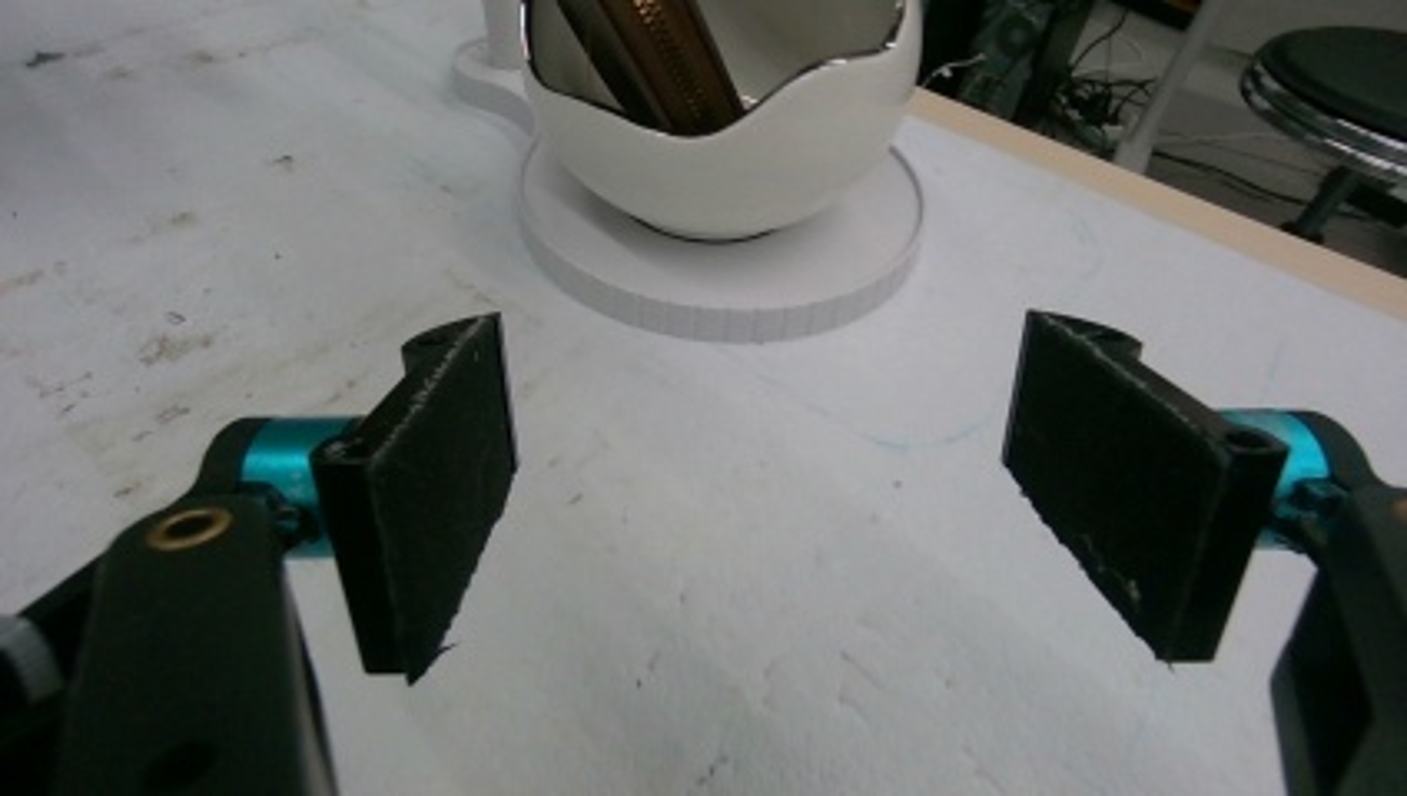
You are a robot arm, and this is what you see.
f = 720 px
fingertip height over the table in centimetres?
I'd estimate 8.8 centimeters.
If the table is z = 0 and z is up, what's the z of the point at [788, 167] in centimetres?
Its height is 5.9 centimeters.
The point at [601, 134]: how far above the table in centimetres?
Its height is 6.4 centimeters.
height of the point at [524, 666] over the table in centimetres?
It's 0.0 centimeters up.
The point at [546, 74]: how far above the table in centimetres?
Its height is 6.7 centimeters.
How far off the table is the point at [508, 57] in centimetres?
Its height is 1.8 centimeters.
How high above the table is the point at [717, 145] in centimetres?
It's 6.9 centimeters up.
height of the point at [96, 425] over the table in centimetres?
Its height is 0.0 centimeters.
